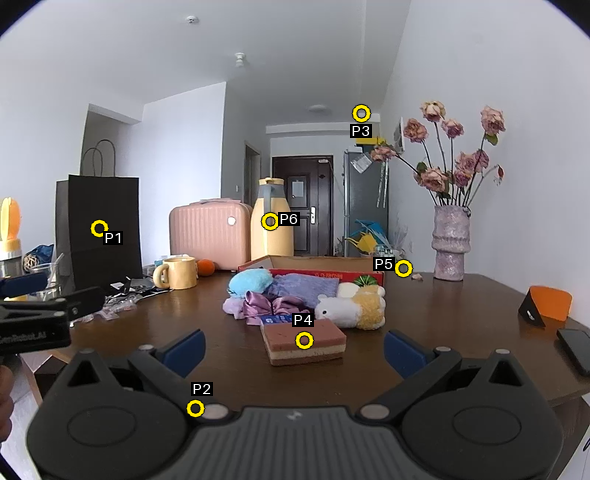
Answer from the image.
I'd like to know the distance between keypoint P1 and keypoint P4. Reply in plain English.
It's about 628 mm.
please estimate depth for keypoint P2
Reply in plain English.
62 mm.
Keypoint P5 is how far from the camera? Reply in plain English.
2357 mm or so.
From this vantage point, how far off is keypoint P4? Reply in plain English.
Somewhere near 333 mm.
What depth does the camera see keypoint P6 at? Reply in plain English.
815 mm.
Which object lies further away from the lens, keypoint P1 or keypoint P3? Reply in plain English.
It would be keypoint P3.
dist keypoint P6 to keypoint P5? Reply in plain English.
1870 mm
